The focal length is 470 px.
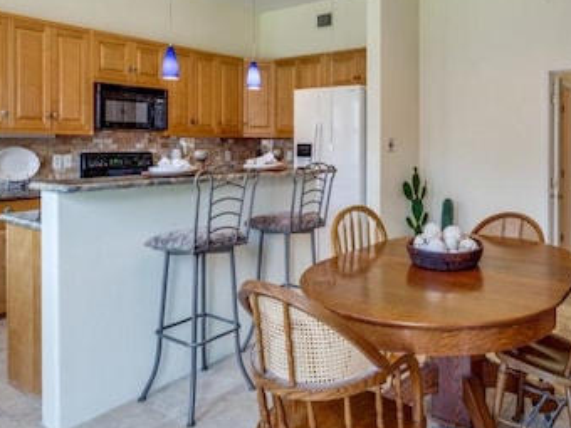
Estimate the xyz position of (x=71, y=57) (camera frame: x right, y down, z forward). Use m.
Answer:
(-1.78, -1.36, 4.25)

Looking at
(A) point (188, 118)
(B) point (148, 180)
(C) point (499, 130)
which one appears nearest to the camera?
(B) point (148, 180)

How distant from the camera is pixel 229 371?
118 inches

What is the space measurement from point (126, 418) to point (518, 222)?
2327mm

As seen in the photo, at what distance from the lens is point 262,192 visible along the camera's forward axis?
318cm

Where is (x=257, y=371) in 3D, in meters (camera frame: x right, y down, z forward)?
(-0.06, 0.44, 1.48)

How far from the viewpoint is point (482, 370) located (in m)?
2.11

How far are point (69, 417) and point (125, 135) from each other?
299 centimetres

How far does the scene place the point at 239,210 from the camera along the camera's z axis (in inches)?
121

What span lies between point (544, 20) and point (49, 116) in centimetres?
426

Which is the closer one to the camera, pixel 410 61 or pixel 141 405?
pixel 141 405

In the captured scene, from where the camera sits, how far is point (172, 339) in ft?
8.45

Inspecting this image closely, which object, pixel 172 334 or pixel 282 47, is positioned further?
pixel 282 47

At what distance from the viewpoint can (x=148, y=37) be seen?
196 inches

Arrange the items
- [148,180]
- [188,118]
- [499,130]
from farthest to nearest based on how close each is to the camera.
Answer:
[188,118]
[499,130]
[148,180]

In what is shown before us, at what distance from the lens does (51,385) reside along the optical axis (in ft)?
8.32

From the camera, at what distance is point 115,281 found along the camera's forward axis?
8.56ft

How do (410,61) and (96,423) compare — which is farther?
(410,61)

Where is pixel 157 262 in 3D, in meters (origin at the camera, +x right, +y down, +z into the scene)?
(-0.66, 0.24, 2.77)

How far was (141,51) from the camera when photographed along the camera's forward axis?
465cm

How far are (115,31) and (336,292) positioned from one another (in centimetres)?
403

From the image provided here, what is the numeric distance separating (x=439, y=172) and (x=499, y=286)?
288 cm

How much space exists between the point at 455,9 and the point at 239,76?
2.56m
